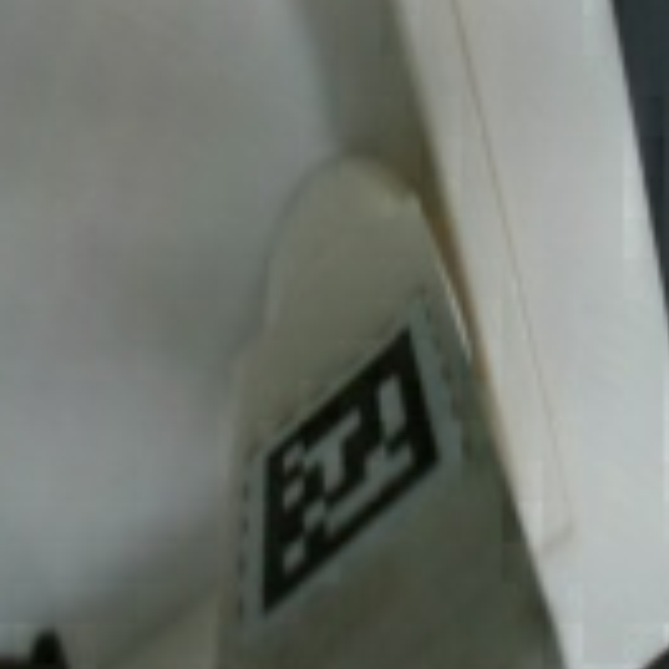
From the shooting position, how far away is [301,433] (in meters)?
0.098

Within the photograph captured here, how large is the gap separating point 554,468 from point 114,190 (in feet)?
0.261

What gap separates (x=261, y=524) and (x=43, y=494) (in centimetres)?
7.7

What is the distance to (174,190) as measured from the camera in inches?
5.56

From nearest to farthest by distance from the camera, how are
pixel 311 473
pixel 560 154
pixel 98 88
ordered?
pixel 311 473 < pixel 560 154 < pixel 98 88

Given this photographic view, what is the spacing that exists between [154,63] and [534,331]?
68 millimetres

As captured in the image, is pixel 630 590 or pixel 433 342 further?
pixel 630 590

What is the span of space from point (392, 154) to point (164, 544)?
6.1 cm

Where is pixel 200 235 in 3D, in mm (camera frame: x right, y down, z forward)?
(-24, -10, 143)

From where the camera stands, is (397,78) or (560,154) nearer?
(560,154)

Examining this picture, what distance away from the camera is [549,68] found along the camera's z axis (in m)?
0.113

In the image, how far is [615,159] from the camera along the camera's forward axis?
0.382 feet

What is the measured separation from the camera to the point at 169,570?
0.157 metres

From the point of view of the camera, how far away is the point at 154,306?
146mm

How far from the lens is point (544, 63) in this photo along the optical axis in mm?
113

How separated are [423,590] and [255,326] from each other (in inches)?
3.20

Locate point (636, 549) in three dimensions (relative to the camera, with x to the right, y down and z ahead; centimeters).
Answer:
(5.0, 2.0, 13.2)

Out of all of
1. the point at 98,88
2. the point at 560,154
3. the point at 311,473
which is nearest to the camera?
the point at 311,473

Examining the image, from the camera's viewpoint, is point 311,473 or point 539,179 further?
point 539,179

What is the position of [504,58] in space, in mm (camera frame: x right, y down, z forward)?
(24, -22, 112)

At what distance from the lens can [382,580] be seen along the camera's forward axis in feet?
0.245

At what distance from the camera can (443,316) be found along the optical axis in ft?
0.313

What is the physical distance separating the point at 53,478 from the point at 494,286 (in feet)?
0.281
